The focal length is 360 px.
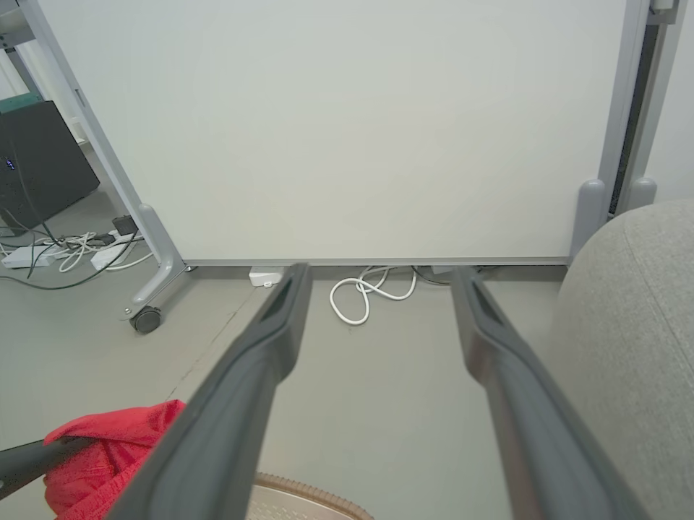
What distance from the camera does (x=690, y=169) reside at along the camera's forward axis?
50.2cm

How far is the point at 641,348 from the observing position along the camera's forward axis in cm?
21.4

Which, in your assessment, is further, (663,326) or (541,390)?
(663,326)

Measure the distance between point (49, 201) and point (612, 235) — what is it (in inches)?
87.19

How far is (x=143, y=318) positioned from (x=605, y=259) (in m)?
0.916

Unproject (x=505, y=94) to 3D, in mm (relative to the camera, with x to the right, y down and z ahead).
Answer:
(248, -262, 527)

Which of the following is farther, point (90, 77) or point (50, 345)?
point (50, 345)

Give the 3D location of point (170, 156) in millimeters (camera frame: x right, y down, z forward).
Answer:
(-374, -220, 783)

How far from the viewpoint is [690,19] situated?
39.7cm

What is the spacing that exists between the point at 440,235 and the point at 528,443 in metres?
0.682

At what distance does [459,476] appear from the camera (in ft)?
1.537

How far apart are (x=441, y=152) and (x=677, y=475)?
0.547m

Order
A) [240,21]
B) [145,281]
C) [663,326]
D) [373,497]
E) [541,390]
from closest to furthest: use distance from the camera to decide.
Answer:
[541,390]
[663,326]
[373,497]
[240,21]
[145,281]

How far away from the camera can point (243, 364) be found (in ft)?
0.245

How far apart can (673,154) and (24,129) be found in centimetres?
227.9

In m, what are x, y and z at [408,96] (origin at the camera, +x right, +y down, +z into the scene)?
(0.101, -0.271, 0.573)

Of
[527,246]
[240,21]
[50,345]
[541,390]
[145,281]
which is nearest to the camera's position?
[541,390]

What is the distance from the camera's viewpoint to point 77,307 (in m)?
1.037

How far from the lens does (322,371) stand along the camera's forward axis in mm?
670

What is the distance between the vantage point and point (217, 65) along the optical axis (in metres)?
0.636

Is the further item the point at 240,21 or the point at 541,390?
the point at 240,21

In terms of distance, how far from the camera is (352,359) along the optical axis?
2.231 ft

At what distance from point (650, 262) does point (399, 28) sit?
47.1 cm
